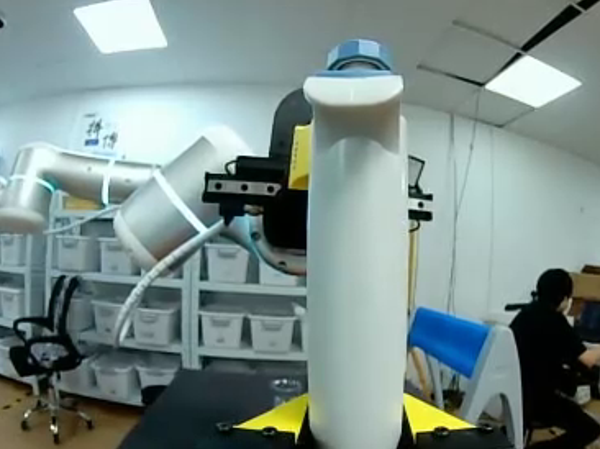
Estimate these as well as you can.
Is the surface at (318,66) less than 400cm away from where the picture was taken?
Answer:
Yes
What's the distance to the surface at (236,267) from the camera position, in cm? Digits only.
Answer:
213.7
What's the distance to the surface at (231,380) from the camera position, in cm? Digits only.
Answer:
89.2
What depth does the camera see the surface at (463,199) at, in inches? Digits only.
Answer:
112.1
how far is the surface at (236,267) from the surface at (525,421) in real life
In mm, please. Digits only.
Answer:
1897
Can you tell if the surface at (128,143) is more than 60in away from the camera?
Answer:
Yes
